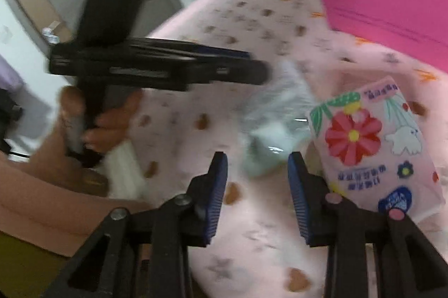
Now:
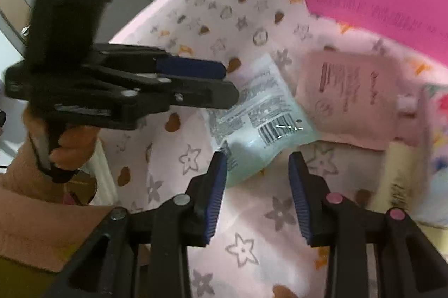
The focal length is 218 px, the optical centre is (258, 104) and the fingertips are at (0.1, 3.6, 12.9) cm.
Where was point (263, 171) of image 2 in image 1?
[282, 164]
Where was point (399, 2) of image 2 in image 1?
[409, 19]
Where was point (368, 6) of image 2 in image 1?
[382, 22]
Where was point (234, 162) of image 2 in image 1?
[256, 156]
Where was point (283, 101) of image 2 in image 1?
[304, 98]
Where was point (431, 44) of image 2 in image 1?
[438, 56]
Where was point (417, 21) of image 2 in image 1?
[426, 35]
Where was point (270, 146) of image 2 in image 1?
[289, 140]
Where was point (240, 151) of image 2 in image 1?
[260, 146]
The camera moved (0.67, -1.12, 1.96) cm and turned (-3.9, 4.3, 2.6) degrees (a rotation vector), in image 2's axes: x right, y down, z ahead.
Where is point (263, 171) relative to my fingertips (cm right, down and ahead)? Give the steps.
In image 1: (282, 164)
Lens distortion: small
With the camera's turn undone = (282, 164) rotated by (3.9, -4.3, -2.6) degrees = (268, 147)
Shift in y = 147 − 171 = -24 px
Pixels from centre = 147 − 104 = 43 px
Depth = (focal length × move down − pixels from centre × move ahead) / shift = (218 × (-1.12) − 43 × 1.96) / (-24) = (-244.16 − 84.28) / (-24) = -328.44 / (-24) = 13.7 cm
Right of the camera = (x − centre x) × depth / focal length = (263 − 258) × 13.7 / 218 = 0.3 cm
Down from the camera = (y − centre y) × depth / focal length = (171 − 104) × 13.7 / 218 = 4.2 cm
From the fingertips = (right, down, depth) − fingertips = (0.3, 4.2, 13.7) − (0.1, 3.6, 12.9) = (0.2, 0.6, 0.8) cm
Between the fingers? maybe
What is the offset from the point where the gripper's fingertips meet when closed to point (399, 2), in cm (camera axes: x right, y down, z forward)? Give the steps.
In image 1: (409, 19)
Lens distortion: too large to triangulate
Estimated depth ≈ 11.7 cm
Right of the camera ≈ 10.0 cm
Down from the camera ≈ -7.2 cm
From the fingertips = (right, down, depth) − fingertips = (10.0, -7.2, 11.7) − (0.1, 3.6, 12.9) = (9.9, -10.8, -1.2) cm
Between the fingers? no
